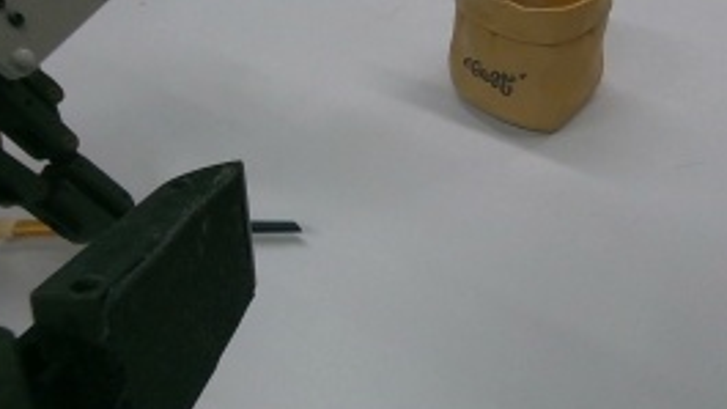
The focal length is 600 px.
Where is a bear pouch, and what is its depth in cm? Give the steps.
Pixel: (530, 42)
Edges: (457, 13), (604, 32)
Size in pixels = √((604 - 457)² + (32 - 13)²) = 148 px
Actual size ≈ 7.3 cm
Depth = focal length · actual size / size in pixels = 600 · 7.3 / 148 = 29.6 cm
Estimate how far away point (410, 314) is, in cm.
24.7
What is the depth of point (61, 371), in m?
0.060
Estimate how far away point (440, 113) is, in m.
0.337
